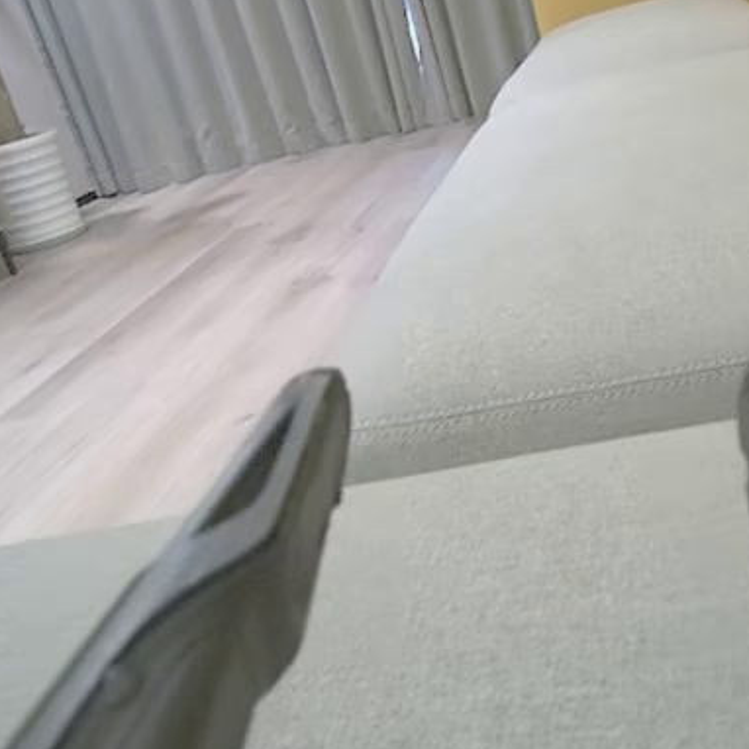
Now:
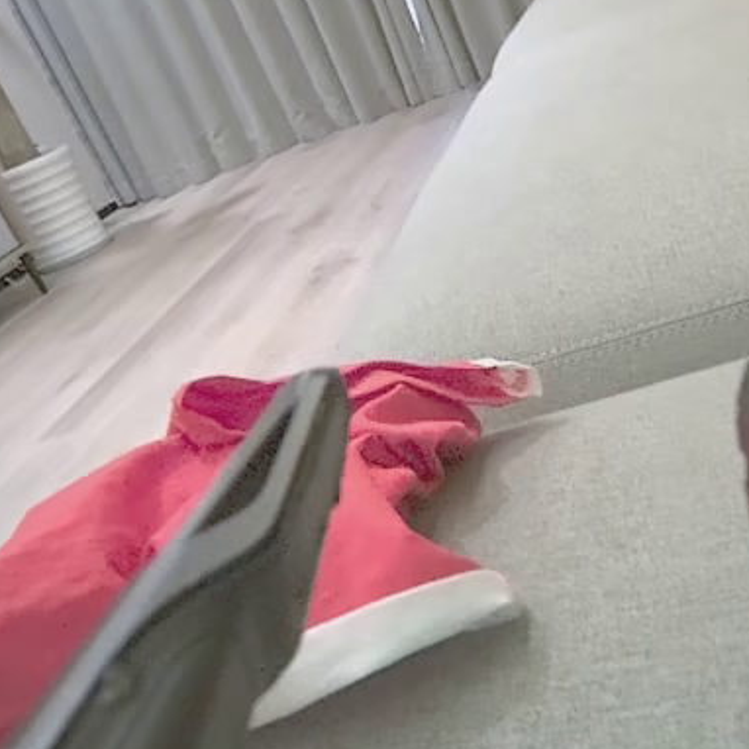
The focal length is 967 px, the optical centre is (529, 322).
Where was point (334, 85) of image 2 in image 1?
[329, 102]
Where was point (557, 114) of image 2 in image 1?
[552, 166]
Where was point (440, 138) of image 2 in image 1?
[429, 169]
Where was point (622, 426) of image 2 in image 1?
[594, 475]
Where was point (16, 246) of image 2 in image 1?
out of view
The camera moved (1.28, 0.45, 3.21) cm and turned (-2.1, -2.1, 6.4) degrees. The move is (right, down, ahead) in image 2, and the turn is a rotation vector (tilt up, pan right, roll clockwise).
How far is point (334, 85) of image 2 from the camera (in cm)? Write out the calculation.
Match in image 1: (329, 102)
Lens distortion: small
With the camera's turn undone = (329, 102) rotated by (2.1, 2.1, -6.4) degrees = (339, 88)
Shift in x = 339 - 334 = 5 px, too small to triangulate
Depth by eye ~ 372.0 cm
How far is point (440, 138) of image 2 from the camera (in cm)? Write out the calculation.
Match in image 1: (429, 169)
Lens distortion: small
With the camera's turn undone = (429, 169) rotated by (2.1, 2.1, -6.4) degrees = (446, 143)
Shift in x = 446 - 440 = 6 px, too small to triangulate
Depth by eye ~ 294.1 cm
